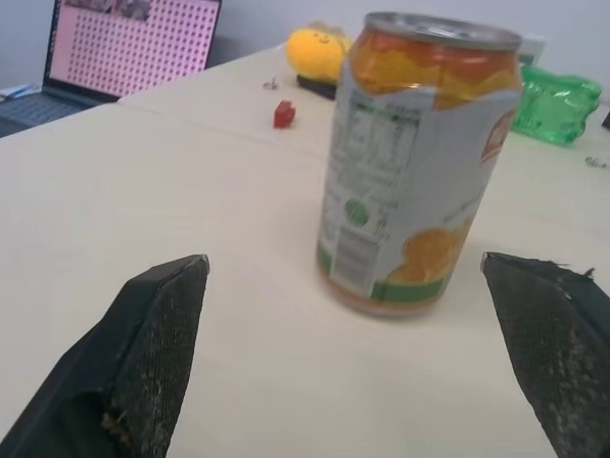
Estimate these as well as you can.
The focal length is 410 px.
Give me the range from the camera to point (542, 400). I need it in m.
0.075

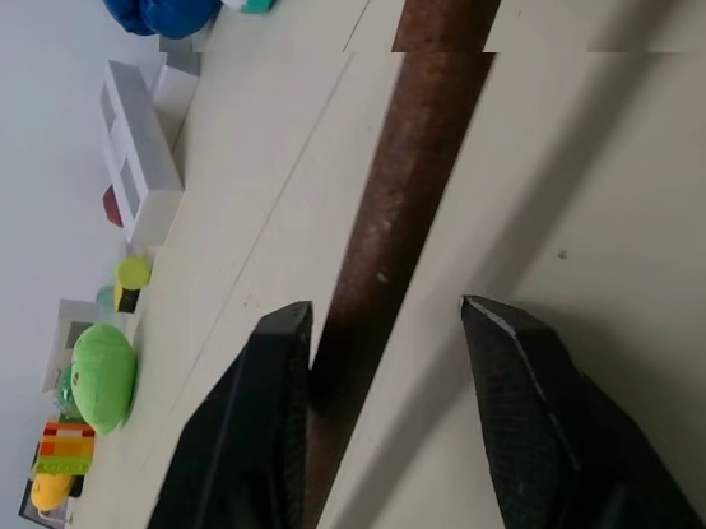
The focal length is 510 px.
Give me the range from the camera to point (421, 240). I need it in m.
0.082

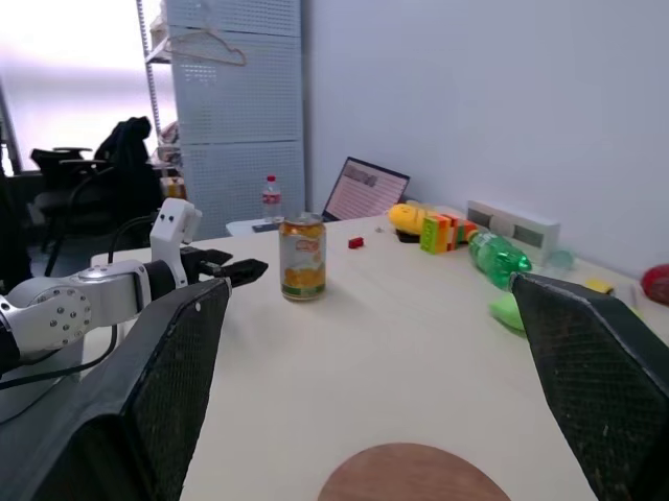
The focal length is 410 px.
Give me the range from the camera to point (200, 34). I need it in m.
1.282

